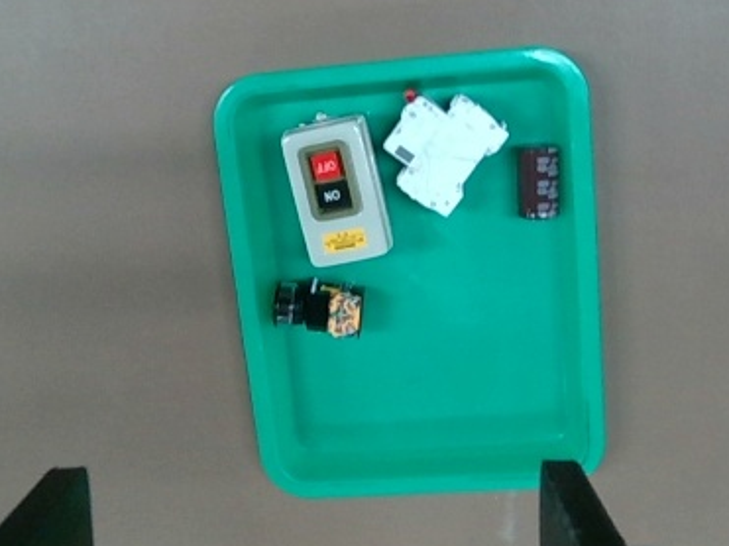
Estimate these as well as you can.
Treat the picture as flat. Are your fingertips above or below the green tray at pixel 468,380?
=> below
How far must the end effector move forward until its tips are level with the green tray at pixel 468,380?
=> 16.6 inches
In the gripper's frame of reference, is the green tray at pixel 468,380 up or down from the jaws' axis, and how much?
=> 4.8 inches down
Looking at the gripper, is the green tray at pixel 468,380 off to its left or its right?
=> right
